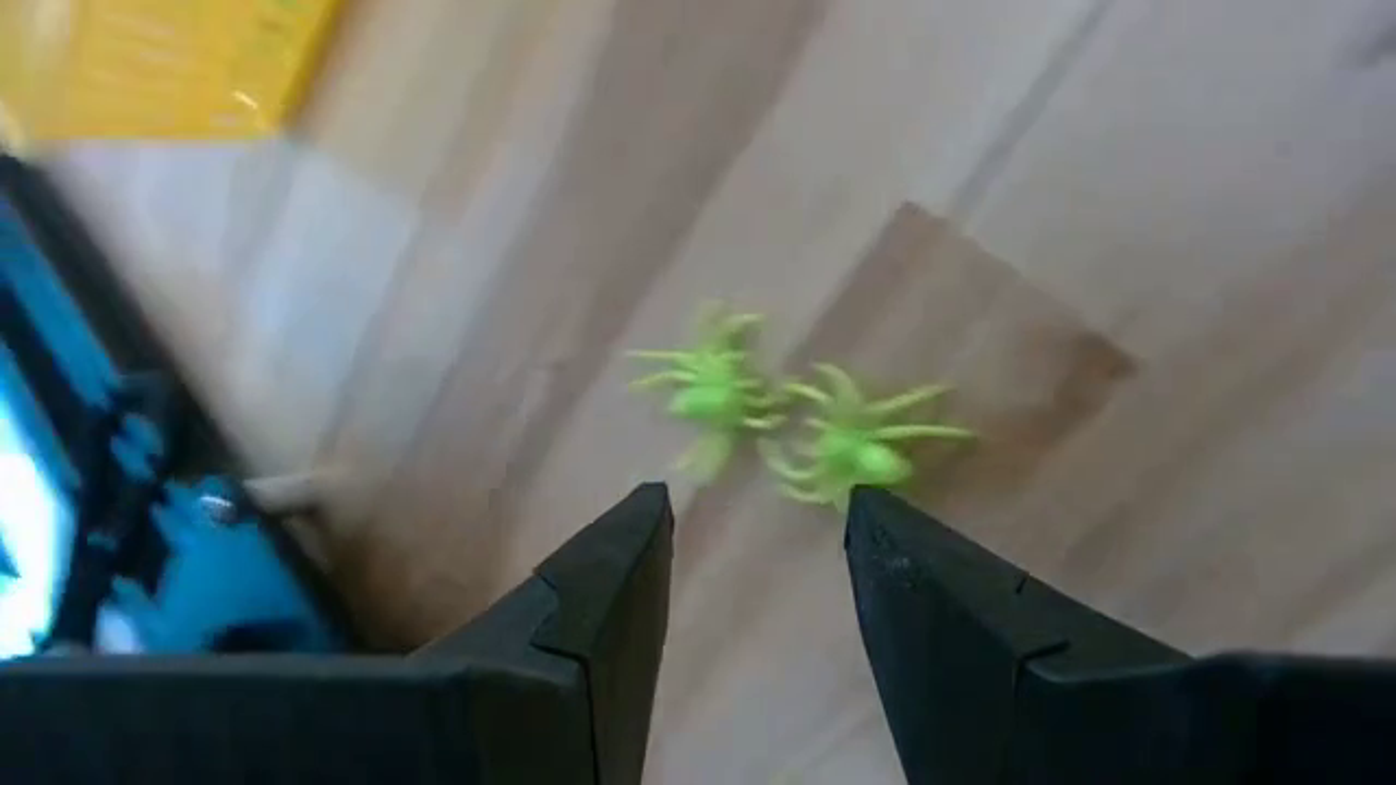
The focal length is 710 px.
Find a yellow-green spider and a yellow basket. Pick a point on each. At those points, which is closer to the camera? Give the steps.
Yellow-green spider: pixel (856, 459), depth ≈ 12.3 cm
Yellow basket: pixel (153, 68), depth ≈ 16.5 cm
Comparison: 12.3 < 16.5
Answer: yellow-green spider
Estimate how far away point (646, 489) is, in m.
0.102
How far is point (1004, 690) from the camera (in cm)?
6.2
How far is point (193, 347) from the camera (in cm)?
24.2
